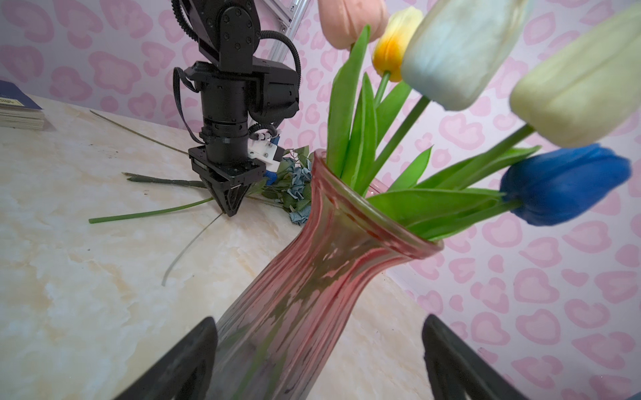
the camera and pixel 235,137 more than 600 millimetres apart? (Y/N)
N
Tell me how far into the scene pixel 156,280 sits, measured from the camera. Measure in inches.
9.7 inches
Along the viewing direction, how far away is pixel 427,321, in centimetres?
9.0 centimetres
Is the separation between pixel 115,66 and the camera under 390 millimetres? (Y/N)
N
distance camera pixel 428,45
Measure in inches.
3.4 inches
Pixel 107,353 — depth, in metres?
0.181 metres
